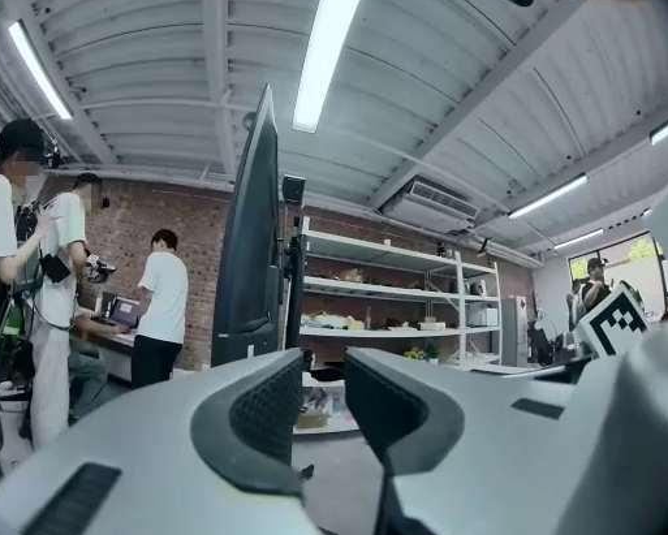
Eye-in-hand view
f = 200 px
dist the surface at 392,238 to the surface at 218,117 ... 264 cm.
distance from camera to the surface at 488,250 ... 337 cm.
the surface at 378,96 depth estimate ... 135 cm.
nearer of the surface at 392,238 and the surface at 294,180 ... The surface at 294,180.
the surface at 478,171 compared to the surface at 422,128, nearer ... The surface at 422,128.
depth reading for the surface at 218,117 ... 134 cm.
